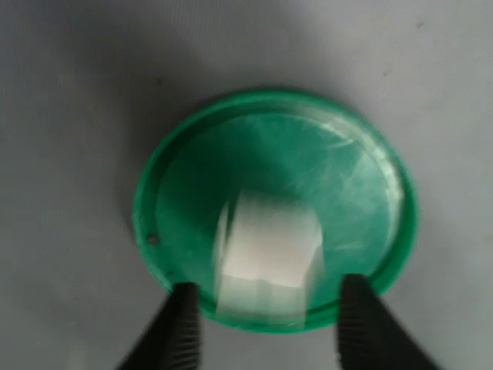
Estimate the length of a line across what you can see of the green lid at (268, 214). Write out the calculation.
Actual size ≈ 8.4 cm
Endpoints: (161, 283), (386, 141)
Apparent size = √((386 - 161)² + (283 - 141)²) = 266 px
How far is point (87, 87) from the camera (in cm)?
13.0
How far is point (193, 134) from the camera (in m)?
0.132
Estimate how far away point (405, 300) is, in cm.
16.6
